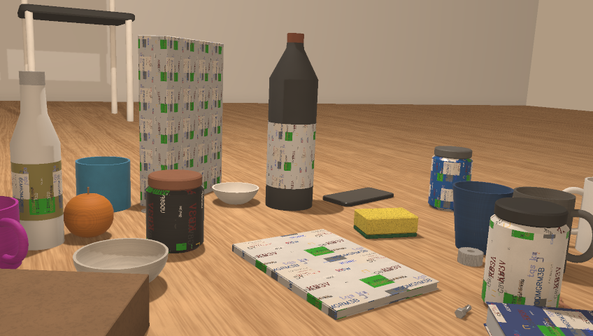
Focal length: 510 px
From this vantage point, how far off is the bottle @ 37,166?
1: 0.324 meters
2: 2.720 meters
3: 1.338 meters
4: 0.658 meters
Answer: 4: 0.658 meters
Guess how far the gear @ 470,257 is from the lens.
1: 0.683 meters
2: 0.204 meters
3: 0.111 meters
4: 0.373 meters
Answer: 1: 0.683 meters
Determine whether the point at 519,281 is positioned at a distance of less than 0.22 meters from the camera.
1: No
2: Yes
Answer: 1: No
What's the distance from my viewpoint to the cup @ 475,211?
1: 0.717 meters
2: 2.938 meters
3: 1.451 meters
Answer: 1: 0.717 meters
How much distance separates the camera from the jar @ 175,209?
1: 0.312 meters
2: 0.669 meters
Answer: 2: 0.669 meters
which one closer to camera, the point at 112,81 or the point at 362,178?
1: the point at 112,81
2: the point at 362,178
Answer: 2: the point at 362,178
